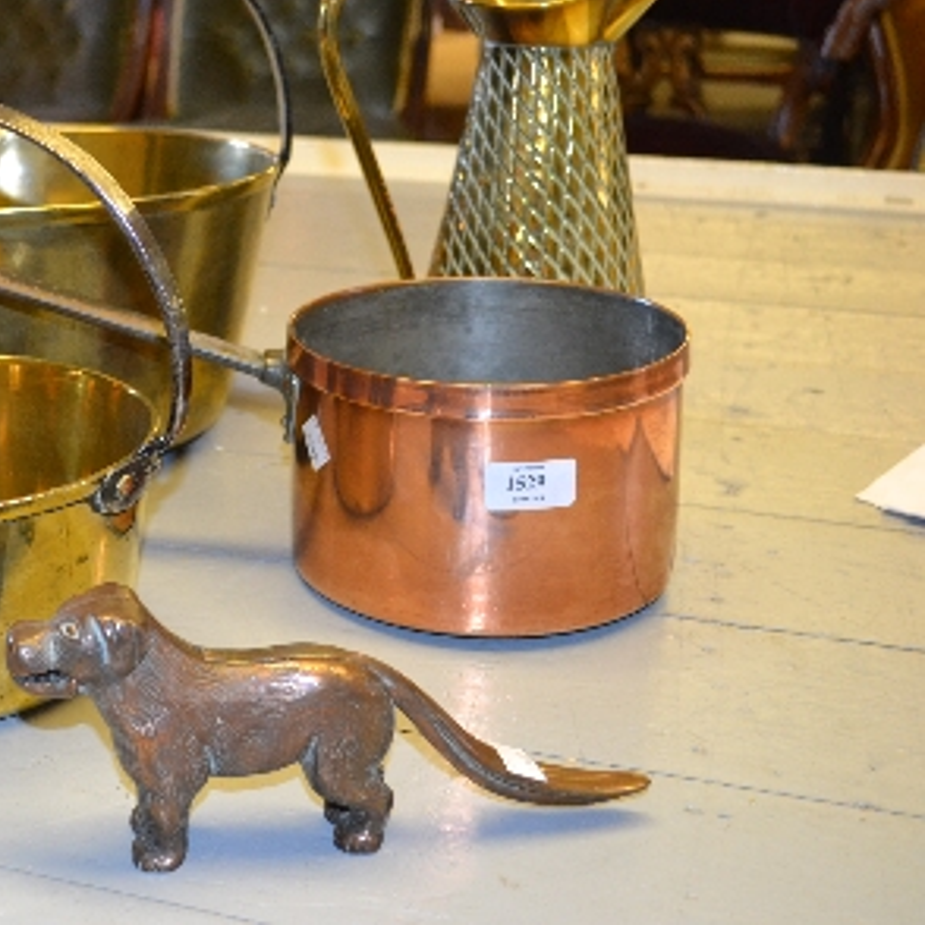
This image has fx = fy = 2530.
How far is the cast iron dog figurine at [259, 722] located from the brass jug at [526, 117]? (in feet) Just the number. 1.6
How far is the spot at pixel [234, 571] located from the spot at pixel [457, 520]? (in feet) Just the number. 0.6
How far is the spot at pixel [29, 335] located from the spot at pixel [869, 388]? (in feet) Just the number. 1.8
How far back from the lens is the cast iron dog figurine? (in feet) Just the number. 3.4
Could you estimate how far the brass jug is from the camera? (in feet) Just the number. 4.6
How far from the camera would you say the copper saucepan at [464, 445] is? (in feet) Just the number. 3.8
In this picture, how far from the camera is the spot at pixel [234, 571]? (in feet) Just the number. 4.2
